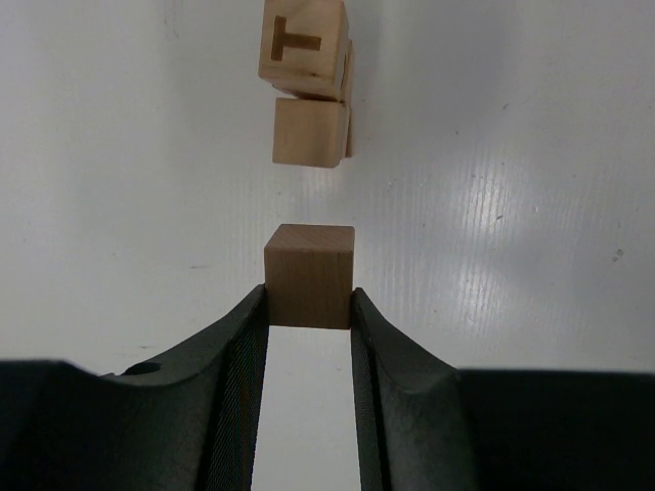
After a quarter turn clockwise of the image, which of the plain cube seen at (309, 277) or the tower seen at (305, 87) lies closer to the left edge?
The plain cube

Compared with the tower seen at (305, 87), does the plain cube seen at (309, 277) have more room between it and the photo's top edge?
Yes

